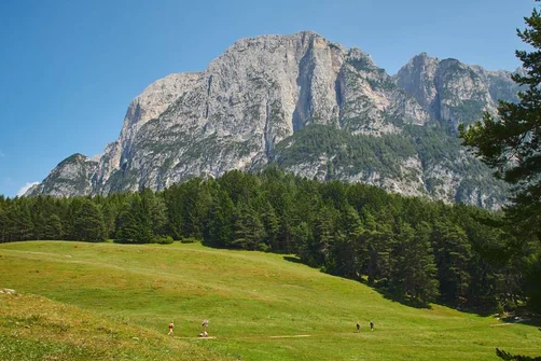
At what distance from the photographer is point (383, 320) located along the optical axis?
56.1 m

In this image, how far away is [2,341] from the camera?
18081 millimetres

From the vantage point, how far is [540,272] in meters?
16.2

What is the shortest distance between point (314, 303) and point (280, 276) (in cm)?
1955

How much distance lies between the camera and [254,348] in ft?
95.9

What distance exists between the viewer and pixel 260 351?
28068 mm

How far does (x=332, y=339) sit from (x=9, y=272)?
49.3 meters

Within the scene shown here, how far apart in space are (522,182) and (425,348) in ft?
80.6

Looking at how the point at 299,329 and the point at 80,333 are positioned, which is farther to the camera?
the point at 299,329

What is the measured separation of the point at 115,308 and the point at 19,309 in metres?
22.1

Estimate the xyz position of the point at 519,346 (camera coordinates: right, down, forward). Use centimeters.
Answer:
(2846, 1892, 4162)

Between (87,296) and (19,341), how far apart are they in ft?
110

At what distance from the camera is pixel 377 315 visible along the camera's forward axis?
196 feet

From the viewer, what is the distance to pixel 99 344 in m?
20.0

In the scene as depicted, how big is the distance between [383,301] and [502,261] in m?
63.7

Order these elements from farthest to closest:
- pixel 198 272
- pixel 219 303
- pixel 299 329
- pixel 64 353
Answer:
pixel 198 272 → pixel 219 303 → pixel 299 329 → pixel 64 353

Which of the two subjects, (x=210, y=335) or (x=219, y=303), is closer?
(x=210, y=335)

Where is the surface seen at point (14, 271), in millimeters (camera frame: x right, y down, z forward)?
(-38553, 13661, 58239)

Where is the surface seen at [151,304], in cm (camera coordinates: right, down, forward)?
(-1511, 1578, 4842)

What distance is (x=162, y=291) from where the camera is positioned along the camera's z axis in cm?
5384

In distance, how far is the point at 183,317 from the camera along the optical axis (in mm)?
42696

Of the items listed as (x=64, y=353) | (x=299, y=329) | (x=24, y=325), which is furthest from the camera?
(x=299, y=329)

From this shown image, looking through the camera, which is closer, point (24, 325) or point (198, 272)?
point (24, 325)
